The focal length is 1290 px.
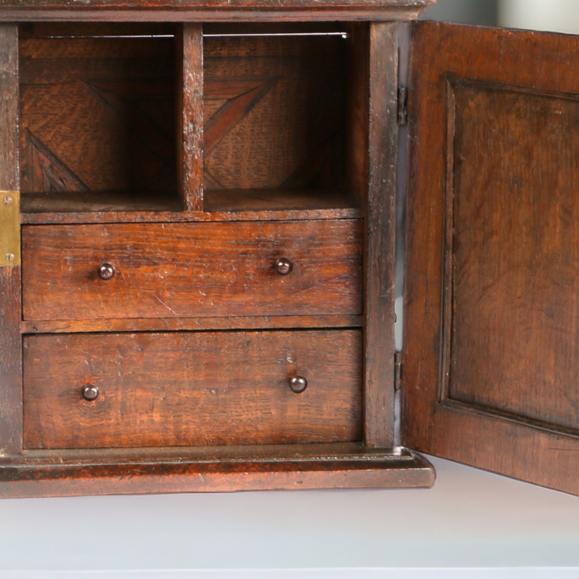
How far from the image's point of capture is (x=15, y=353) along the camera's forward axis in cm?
105

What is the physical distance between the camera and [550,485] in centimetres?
105

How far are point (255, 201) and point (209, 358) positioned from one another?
14cm

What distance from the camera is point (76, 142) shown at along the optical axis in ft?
3.82

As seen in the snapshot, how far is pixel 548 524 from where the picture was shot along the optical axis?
3.19 feet

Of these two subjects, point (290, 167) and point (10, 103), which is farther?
point (290, 167)

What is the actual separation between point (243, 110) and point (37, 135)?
186 mm

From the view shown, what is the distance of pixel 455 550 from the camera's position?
92 cm

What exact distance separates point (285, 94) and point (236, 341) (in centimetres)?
25

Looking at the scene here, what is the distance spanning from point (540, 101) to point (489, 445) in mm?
293

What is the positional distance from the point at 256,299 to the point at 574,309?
0.85 feet

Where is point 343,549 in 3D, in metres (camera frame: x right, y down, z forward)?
(0.04, 0.19, 0.92)

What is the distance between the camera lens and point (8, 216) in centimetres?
103

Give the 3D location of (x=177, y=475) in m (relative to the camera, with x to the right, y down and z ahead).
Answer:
(-0.09, 0.15, 1.04)

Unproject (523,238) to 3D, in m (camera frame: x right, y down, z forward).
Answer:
(0.19, -0.04, 1.03)

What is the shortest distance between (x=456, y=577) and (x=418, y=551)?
0.04 metres

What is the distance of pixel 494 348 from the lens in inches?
42.0

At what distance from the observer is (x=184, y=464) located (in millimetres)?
1046

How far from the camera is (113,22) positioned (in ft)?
3.60
